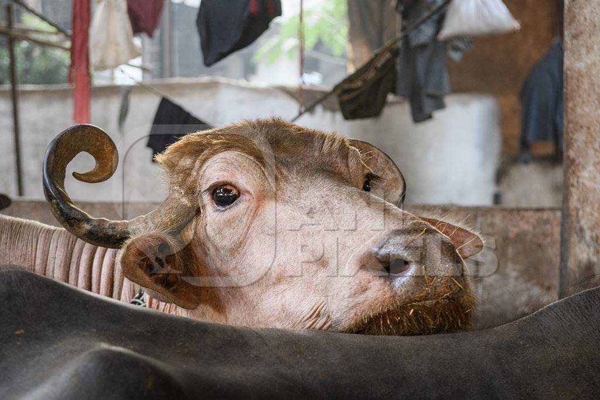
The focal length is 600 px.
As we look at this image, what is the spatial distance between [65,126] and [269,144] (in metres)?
7.23

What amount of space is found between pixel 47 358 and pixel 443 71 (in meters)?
5.70

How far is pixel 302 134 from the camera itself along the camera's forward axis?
2312 mm

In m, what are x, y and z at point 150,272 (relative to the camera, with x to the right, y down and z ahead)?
(-0.51, 0.25, 2.03)

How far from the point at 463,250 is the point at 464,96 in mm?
6537

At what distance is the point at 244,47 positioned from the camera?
4301mm

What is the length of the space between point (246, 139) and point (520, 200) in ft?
23.4

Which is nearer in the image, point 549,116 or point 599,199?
point 599,199

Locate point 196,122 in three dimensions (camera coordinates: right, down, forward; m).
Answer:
(-0.87, -0.65, 5.04)

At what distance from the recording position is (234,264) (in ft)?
7.09

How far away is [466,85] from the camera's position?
887cm

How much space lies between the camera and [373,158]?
9.02 ft

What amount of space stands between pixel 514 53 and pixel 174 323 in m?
8.66

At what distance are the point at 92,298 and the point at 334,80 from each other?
20.7 m

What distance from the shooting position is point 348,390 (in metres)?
1.18

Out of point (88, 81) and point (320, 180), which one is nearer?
point (320, 180)

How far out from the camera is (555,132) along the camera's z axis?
7.16 meters

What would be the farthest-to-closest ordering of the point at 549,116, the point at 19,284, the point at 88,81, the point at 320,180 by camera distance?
the point at 549,116 → the point at 88,81 → the point at 320,180 → the point at 19,284

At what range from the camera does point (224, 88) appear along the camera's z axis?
8219 mm

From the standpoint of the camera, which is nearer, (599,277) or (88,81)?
(599,277)

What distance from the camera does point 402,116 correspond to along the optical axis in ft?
26.4

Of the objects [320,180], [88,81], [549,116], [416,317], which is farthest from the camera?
[549,116]

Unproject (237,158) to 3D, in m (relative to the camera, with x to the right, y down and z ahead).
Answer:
(-0.23, -0.15, 2.18)
